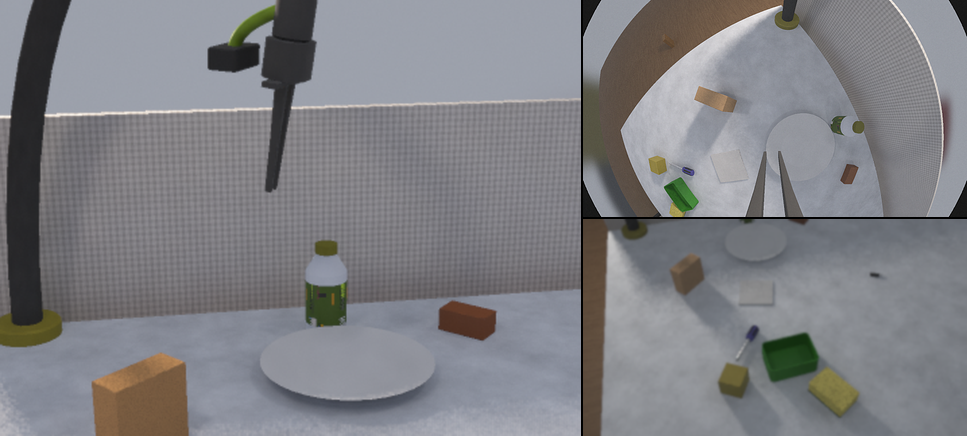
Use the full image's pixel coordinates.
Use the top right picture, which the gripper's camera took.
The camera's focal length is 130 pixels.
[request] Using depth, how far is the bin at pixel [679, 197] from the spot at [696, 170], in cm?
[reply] approx. 19.5 centimeters
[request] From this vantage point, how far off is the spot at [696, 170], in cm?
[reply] approx. 35.3 centimeters
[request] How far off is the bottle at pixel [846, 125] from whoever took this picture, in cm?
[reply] approx. 28.3 centimeters
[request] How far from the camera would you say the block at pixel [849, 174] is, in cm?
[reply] approx. 33.8 centimeters
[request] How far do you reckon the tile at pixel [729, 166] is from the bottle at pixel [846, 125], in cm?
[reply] approx. 35.6 centimeters
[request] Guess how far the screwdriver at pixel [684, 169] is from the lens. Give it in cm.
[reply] approx. 33.1 centimeters
